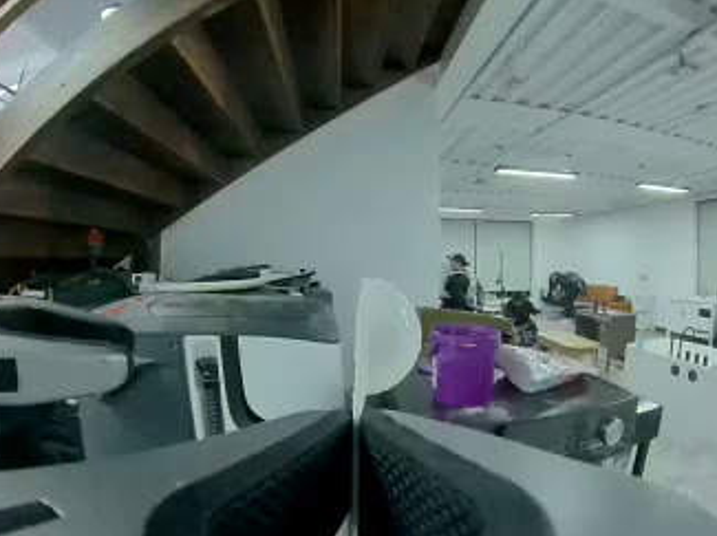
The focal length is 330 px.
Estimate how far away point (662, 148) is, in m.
2.999
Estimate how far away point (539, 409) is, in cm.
64.9
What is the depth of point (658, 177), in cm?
383.4
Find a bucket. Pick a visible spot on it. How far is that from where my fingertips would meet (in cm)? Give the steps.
Where the fingertips would meet: pixel (336, 405), depth ≈ 10.7 cm
Bucket: pixel (464, 351), depth ≈ 69.6 cm
Forward = object depth - fingertip depth = 69.6 - 10.7 = 58.9 cm
Right of the fingertips ≈ 24.2 cm
Down from the fingertips ≈ 17.5 cm
Total distance = √(forward² + right² + down²) = √(58.9² + 24.2² + 17.5²) = 66.0 cm
